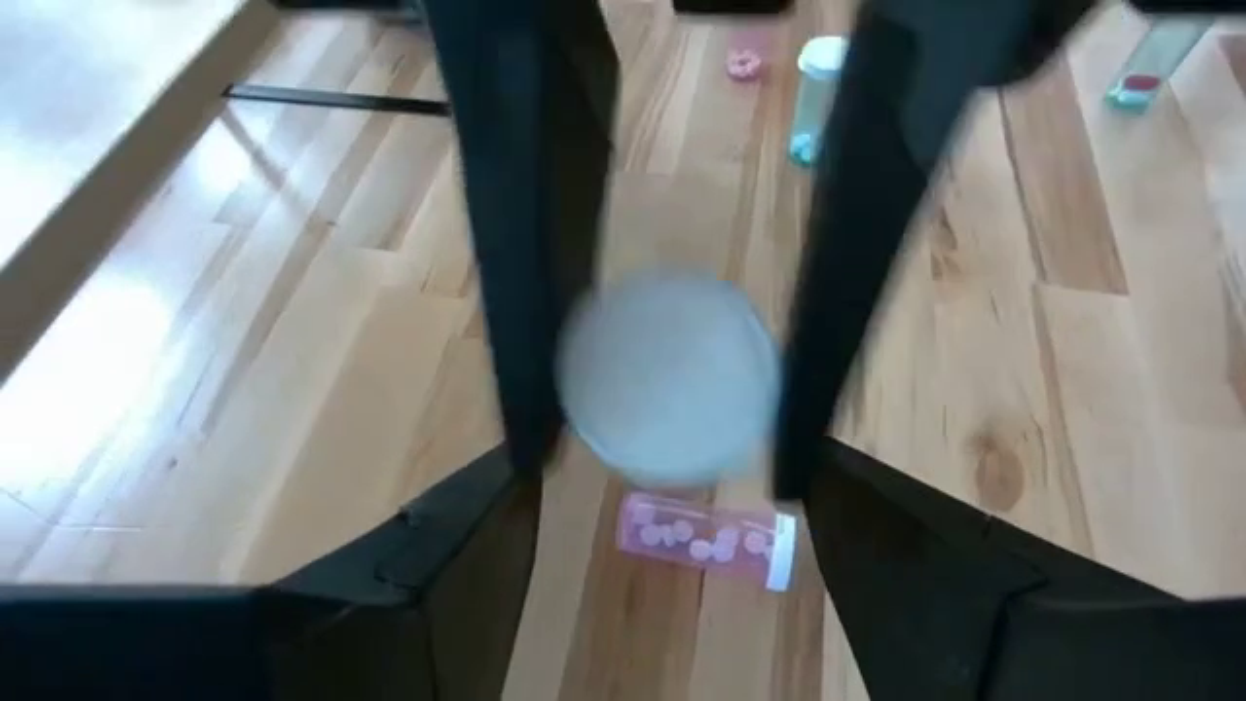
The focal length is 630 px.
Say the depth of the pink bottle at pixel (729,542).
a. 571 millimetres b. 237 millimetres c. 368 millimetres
b. 237 millimetres
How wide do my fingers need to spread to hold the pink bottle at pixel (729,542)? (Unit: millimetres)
23 millimetres.
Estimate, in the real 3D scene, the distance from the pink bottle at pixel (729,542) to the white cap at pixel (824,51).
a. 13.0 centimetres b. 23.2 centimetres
b. 23.2 centimetres
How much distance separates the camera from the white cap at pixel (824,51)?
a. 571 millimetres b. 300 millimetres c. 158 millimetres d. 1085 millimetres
b. 300 millimetres
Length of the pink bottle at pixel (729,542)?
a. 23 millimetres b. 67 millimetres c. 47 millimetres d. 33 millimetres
b. 67 millimetres
